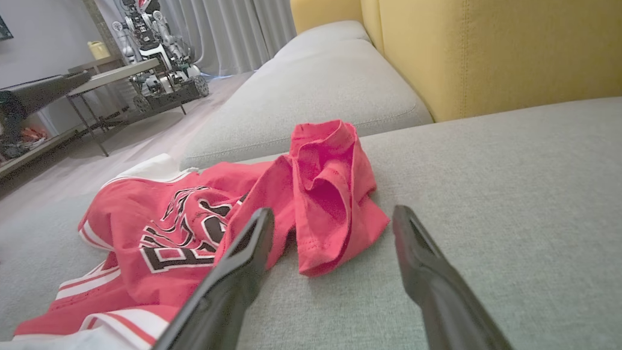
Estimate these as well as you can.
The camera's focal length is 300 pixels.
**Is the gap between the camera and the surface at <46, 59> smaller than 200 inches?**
yep

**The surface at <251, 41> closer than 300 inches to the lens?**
yep

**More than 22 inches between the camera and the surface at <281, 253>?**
nope

